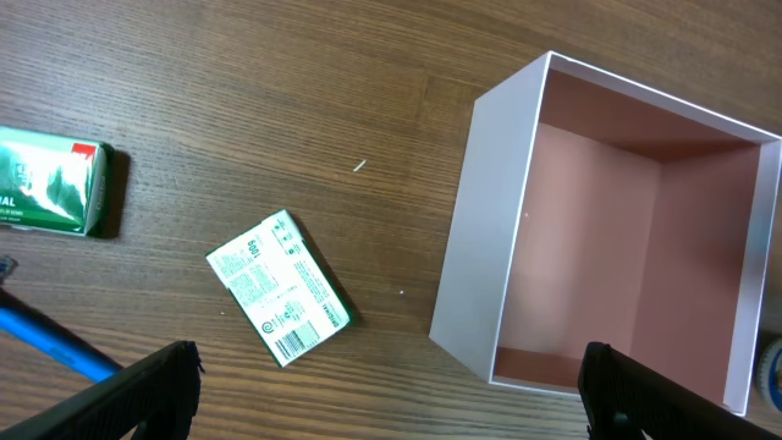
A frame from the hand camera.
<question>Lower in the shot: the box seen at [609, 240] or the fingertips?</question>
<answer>The fingertips</answer>
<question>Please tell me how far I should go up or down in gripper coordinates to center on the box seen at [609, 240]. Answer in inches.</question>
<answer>Down: 3.7 inches</answer>
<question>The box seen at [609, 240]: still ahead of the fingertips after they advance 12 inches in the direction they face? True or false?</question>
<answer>False</answer>
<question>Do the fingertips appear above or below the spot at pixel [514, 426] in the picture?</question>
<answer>Above</answer>
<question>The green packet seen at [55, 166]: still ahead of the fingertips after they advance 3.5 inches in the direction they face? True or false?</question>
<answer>True</answer>
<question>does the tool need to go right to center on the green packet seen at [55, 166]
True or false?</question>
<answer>False</answer>
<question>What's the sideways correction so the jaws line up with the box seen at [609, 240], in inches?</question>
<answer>Right: 7.4 inches</answer>
